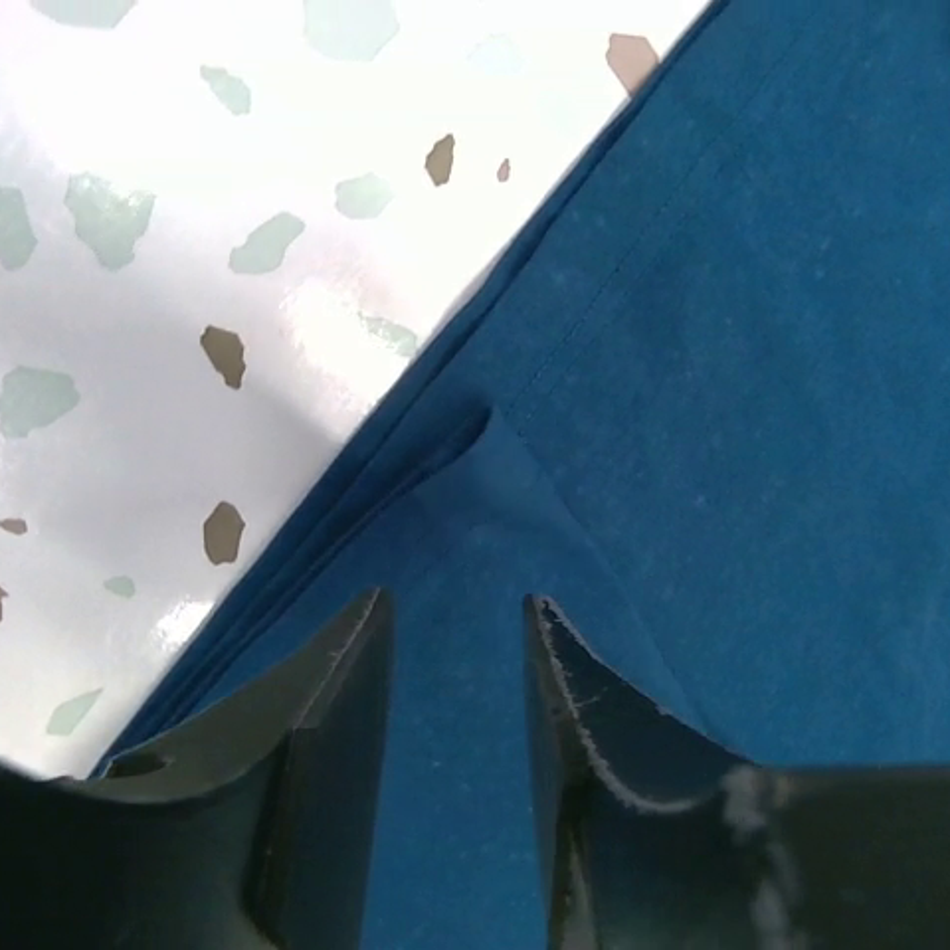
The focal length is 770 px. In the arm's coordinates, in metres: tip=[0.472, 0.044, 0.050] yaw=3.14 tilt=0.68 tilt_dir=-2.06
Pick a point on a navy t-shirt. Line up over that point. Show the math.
Navy t-shirt: pixel (804, 416)
Going straight down, the gripper lands at: (406, 550)
Error right in the image: about 0.113 m
Error up in the image: about 0.025 m
Image right, in the arm's axes = (cos(yaw), sin(yaw)) = (cos(3.14), sin(3.14)) = (-1.000, 0.002)
Image up, in the arm's axes = (-sin(yaw), cos(yaw)) = (-0.002, -1.000)
Move = error right * image right + error up * image up = 0.113 * (-1.000, 0.002) + 0.025 * (-0.002, -1.000) = (-0.113, -0.025) m
Target = tip + move = (0.472, 0.044) + (-0.113, -0.025) = (0.359, 0.019) m
Length of the move = sqrt((-0.113)^2 + (-0.025)^2) = 0.116 m
Lined up to begin with (within 0.02 m)? 0.116 >= 0.02, so no
